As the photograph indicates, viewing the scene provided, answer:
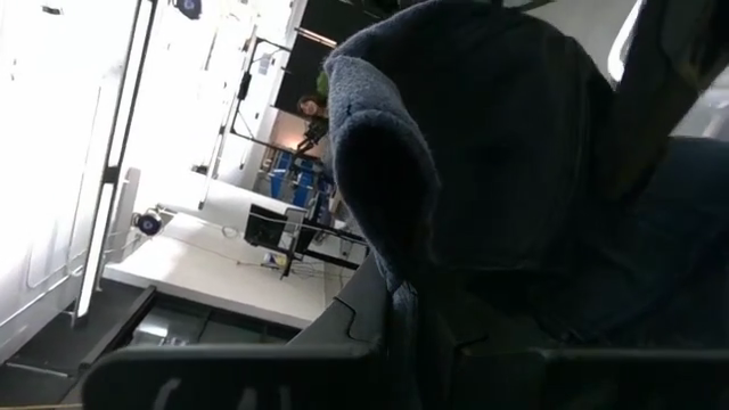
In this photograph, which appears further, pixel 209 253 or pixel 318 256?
pixel 209 253

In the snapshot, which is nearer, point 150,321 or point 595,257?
point 595,257

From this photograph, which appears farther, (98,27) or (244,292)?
(244,292)

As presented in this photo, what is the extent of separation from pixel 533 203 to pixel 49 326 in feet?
17.287

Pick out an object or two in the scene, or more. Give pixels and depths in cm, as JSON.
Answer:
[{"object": "navy cap", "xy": [478, 171], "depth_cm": 14.7}]

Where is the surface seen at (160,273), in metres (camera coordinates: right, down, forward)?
(-2.720, 0.864, 4.816)

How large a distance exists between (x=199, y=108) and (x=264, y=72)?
101.0 cm

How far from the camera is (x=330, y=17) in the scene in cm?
401.4

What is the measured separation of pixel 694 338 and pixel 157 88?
4.819 meters

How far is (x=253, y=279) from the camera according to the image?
16.840ft

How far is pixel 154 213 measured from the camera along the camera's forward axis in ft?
16.151

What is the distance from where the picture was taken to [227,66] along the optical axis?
13.914ft

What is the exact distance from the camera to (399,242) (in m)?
0.089

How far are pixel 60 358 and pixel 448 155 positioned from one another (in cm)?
488.8

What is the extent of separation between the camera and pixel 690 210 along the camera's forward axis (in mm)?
147

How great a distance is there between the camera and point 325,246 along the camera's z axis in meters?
3.881

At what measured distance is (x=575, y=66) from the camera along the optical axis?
0.482 ft

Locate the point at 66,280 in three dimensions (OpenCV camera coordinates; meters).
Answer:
(-3.263, 0.789, 3.963)
